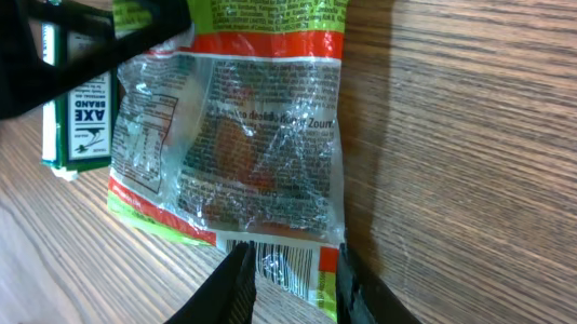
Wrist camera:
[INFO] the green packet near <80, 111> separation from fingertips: 164 millimeters.
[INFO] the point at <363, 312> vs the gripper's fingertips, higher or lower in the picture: Lower.
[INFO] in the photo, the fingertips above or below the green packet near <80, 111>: Below.
